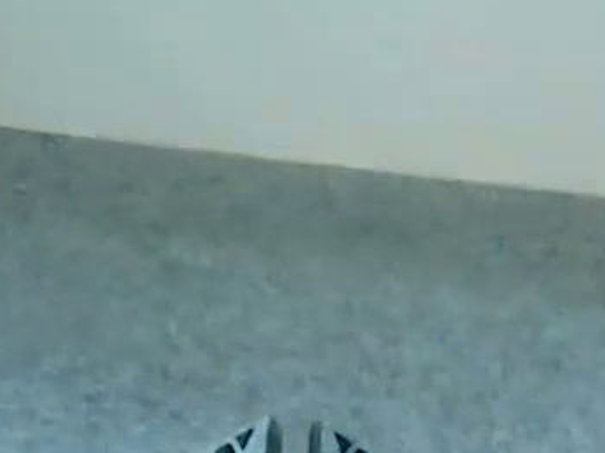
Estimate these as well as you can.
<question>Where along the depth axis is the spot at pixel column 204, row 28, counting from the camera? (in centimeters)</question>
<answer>About 48.2 centimeters.</answer>
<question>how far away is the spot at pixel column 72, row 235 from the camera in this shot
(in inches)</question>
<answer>About 17.3 inches.</answer>
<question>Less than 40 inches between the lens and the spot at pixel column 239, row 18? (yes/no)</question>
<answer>Yes.</answer>
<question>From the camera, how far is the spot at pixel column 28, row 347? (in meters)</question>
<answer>About 0.359 meters.</answer>
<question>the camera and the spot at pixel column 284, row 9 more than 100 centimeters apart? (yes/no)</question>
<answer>No.</answer>
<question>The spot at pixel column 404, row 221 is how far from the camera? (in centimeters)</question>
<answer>About 46.3 centimeters.</answer>
